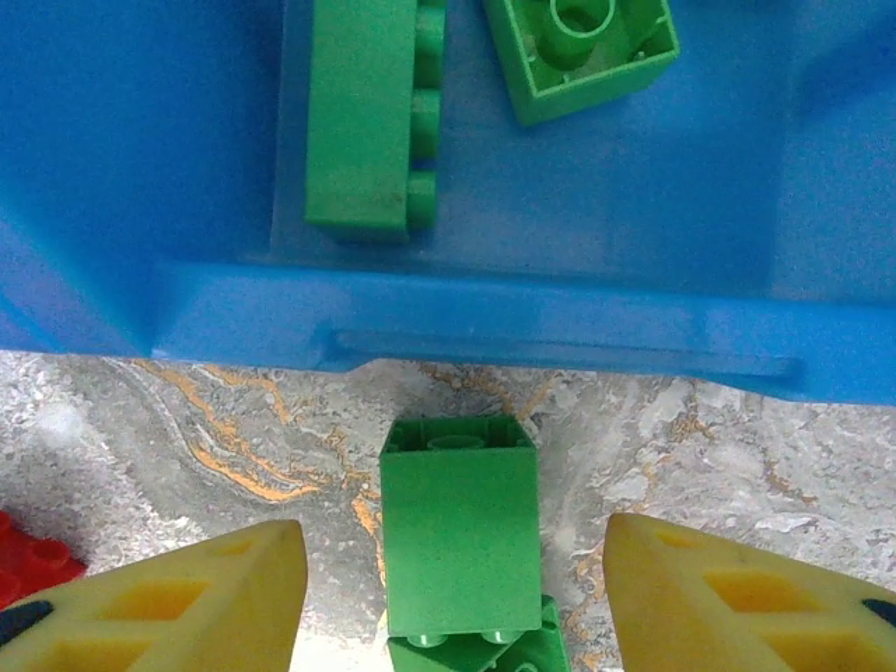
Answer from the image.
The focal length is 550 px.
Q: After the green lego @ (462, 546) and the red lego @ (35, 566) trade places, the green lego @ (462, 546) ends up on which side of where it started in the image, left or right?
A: left
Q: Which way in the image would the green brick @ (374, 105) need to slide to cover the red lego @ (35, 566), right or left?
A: left
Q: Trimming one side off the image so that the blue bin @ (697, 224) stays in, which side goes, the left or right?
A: left
